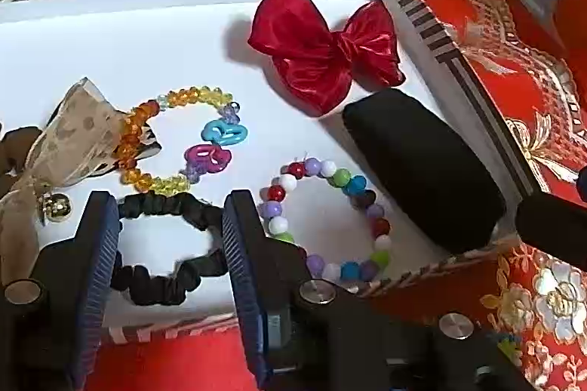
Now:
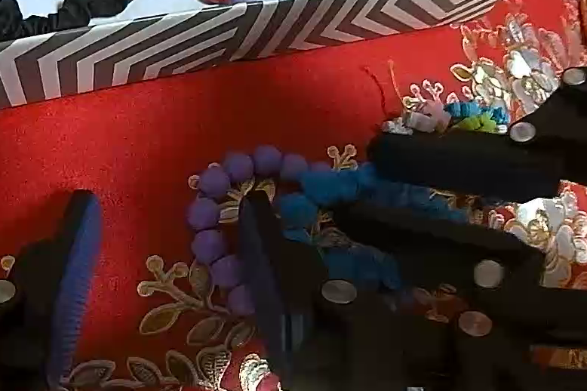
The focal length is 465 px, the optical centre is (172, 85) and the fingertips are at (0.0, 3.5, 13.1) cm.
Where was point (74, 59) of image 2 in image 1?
[190, 328]
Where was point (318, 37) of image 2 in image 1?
[373, 294]
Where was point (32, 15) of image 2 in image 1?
[156, 275]
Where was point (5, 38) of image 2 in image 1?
[139, 301]
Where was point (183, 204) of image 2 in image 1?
out of view
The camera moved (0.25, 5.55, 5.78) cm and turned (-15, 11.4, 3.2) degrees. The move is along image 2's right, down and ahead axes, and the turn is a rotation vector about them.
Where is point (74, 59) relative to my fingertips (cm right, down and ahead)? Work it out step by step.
Same point in image 1: (190, 328)
Lens distortion: too large to triangulate
Depth ≈ 11.9 cm
Right of the camera = (x − centre x) × depth ÷ focal length = (74 − 172) × 11.9 ÷ 465 = -2.5 cm
Down from the camera = (y − centre y) × depth ÷ focal length = (59 − 85) × 11.9 ÷ 465 = -0.7 cm
From the fingertips = (right, down, depth) − fingertips = (-2.5, -0.7, 11.9) − (0.0, 3.5, 13.1) = (-2.5, -4.2, -1.2) cm
Is that point where the fingertips would close? no
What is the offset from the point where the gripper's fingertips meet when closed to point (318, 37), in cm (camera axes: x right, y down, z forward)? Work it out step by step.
Same point in image 1: (373, 294)
Lens distortion: too large to triangulate
Depth ≈ 15.3 cm
Right of the camera ≈ 5.0 cm
Down from the camera ≈ -1.6 cm
From the fingertips = (right, down, depth) − fingertips = (5.0, -1.6, 15.3) − (0.0, 3.5, 13.1) = (5.0, -5.1, 2.2) cm
Is that point where the fingertips would close? no
